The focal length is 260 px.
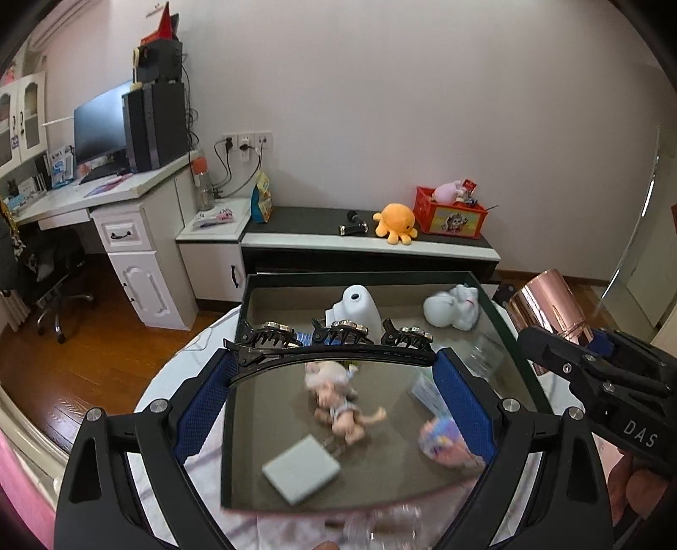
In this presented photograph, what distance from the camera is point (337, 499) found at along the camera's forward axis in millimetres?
150

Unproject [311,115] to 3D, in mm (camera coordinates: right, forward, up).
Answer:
(-96, 1007, 732)

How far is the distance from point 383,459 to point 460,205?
3.937ft

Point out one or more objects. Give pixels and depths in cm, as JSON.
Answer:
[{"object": "pink-sided box", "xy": [237, 423], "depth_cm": 17.2}]

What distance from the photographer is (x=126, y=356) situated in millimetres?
922

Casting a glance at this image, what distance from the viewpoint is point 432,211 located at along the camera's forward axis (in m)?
1.080

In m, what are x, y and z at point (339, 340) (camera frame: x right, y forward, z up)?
(0.003, 0.111, -0.027)

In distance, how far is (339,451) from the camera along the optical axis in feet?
0.603

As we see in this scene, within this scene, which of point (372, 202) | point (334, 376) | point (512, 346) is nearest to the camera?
point (334, 376)

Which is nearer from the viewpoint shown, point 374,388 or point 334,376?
point 334,376

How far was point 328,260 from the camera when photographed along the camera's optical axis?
105.6 centimetres

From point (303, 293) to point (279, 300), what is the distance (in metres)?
0.029

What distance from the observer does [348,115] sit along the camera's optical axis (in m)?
1.011

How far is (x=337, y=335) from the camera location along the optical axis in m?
0.110

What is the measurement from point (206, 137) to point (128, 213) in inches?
22.68

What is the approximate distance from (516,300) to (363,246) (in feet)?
2.958

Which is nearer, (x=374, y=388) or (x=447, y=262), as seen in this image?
(x=374, y=388)

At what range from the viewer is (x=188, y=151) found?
0.984 m
